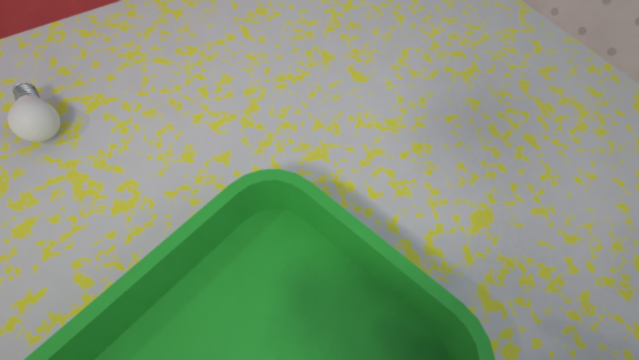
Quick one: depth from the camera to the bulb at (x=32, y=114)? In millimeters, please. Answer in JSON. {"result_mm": 238}
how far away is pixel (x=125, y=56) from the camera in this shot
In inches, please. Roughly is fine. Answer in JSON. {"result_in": 12}
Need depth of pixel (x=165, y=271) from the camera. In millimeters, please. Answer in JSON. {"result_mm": 194}
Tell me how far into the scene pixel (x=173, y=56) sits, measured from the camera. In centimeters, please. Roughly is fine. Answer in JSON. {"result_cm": 30}
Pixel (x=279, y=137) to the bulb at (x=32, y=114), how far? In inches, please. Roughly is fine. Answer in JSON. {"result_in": 6}
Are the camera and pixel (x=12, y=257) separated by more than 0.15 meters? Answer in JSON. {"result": true}
